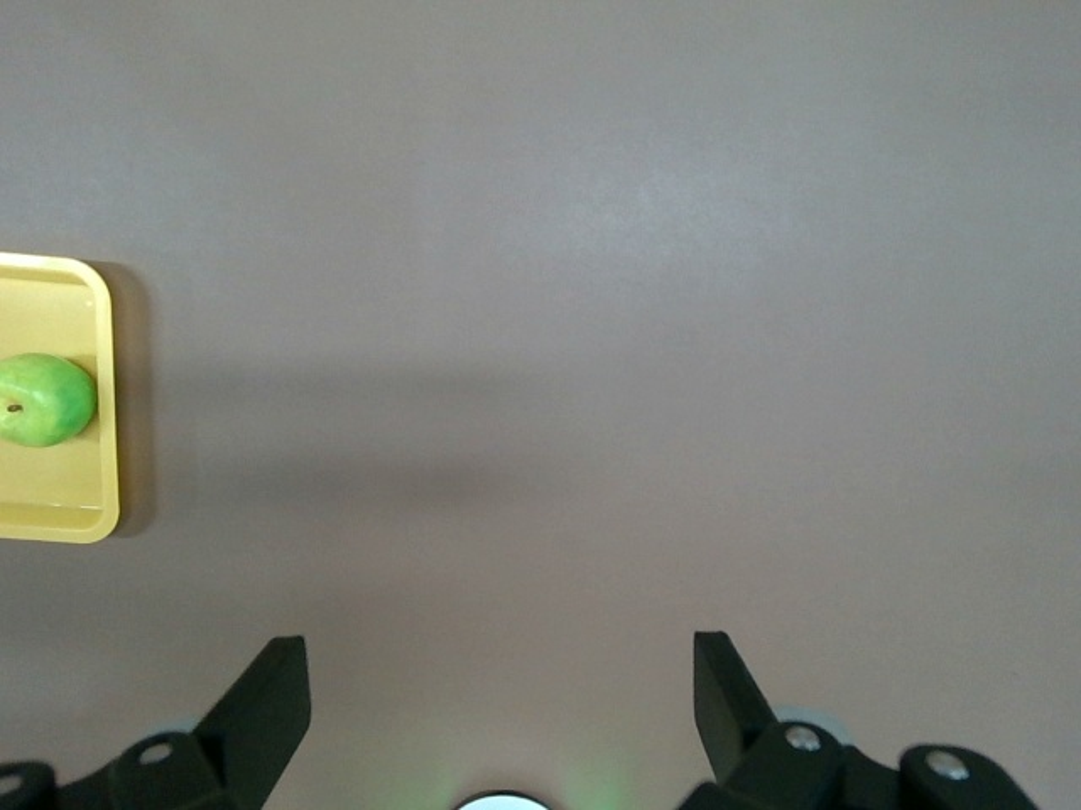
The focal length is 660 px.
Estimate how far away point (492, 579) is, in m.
0.65
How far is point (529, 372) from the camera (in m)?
0.61
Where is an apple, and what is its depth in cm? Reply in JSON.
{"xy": [46, 395], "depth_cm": 54.4}
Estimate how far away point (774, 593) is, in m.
0.65
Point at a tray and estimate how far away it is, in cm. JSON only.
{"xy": [58, 490], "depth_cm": 62.5}
